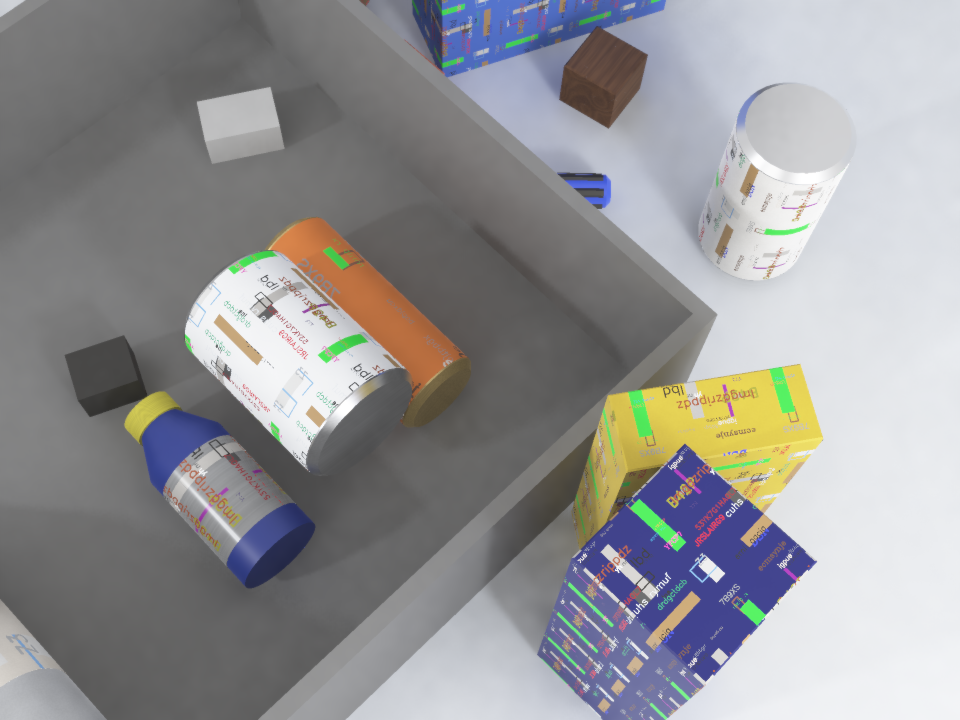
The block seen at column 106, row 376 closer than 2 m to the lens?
Yes
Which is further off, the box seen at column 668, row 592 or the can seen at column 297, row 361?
The can
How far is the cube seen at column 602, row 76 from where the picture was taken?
0.800 m
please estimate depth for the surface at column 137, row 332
0.761 m
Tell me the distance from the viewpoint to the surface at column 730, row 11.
0.871 m
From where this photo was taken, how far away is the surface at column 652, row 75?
0.849 m
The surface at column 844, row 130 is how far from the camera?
0.689 m
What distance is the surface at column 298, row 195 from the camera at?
0.801 m
